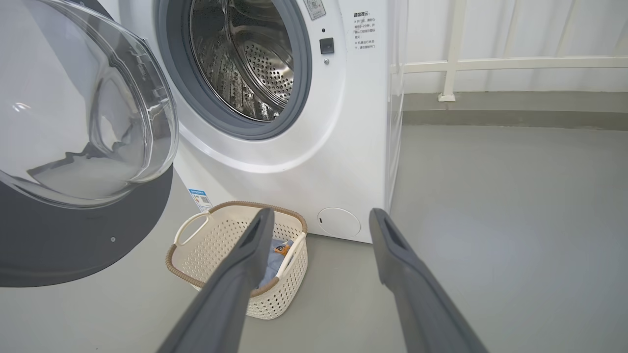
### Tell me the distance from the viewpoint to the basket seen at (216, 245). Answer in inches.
24.3

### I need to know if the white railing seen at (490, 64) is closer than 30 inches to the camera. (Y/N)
N

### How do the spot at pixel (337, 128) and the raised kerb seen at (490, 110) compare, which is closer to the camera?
spot at pixel (337, 128)

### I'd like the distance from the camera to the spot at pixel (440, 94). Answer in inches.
43.4

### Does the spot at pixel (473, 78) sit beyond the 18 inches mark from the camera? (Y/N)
Y

